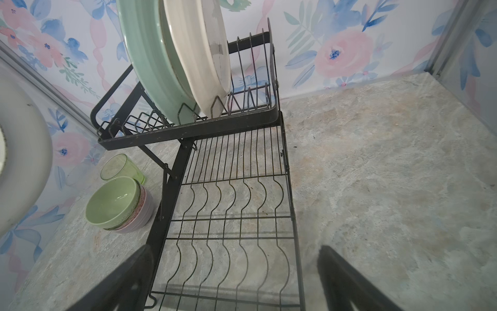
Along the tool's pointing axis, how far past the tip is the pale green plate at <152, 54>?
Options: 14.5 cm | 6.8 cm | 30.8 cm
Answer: 14.5 cm
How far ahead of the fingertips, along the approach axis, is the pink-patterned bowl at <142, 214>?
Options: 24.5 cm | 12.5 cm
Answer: 24.5 cm
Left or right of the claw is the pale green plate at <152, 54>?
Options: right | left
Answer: left
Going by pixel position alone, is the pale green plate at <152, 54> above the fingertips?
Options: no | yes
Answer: yes
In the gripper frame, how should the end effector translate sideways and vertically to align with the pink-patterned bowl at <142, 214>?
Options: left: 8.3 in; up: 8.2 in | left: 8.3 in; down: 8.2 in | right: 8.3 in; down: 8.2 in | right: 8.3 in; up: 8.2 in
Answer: left: 8.3 in; down: 8.2 in
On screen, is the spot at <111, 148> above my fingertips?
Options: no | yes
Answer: yes
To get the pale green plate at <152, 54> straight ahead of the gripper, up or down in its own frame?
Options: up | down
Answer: up
